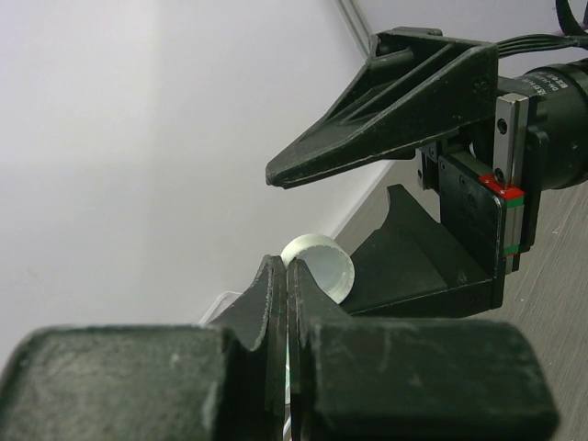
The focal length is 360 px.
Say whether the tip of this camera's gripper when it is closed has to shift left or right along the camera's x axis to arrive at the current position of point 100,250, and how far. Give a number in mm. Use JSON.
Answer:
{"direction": "left", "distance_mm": 319}

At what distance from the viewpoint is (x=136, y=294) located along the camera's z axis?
63.4cm

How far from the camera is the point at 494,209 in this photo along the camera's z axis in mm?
139

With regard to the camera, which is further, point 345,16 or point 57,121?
point 345,16

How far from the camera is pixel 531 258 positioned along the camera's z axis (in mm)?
512

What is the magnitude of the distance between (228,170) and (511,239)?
2.007ft

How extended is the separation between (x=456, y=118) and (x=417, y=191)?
0.696m

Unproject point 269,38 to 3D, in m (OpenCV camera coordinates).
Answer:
(-0.051, -0.371, 0.722)

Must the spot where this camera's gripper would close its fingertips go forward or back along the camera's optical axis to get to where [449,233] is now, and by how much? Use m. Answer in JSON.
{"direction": "forward", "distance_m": 0.034}

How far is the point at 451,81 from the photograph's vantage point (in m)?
0.110

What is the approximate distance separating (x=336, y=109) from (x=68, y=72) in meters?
0.574

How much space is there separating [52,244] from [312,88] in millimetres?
581

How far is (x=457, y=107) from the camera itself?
114 millimetres

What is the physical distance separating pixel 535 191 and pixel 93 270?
631mm

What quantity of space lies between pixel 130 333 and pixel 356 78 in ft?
0.485

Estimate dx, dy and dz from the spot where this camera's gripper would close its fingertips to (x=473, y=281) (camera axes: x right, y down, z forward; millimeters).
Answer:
(79, 7, 3)

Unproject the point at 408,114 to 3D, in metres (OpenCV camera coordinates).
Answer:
(0.036, -0.034, 0.113)

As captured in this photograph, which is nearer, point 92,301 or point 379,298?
point 379,298

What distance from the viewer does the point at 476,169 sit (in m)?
0.155

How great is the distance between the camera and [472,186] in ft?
0.498

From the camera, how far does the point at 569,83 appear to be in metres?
0.152

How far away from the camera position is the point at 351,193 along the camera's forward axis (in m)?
0.888

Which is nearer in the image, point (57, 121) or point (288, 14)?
point (57, 121)

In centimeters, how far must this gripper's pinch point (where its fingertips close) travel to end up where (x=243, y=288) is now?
62.3

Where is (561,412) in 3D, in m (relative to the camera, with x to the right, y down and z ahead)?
(0.277, 0.198, 0.371)

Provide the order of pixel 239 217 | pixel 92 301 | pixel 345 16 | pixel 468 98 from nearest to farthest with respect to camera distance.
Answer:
pixel 468 98
pixel 92 301
pixel 239 217
pixel 345 16

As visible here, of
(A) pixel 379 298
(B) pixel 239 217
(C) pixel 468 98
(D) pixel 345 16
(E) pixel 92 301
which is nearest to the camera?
(C) pixel 468 98
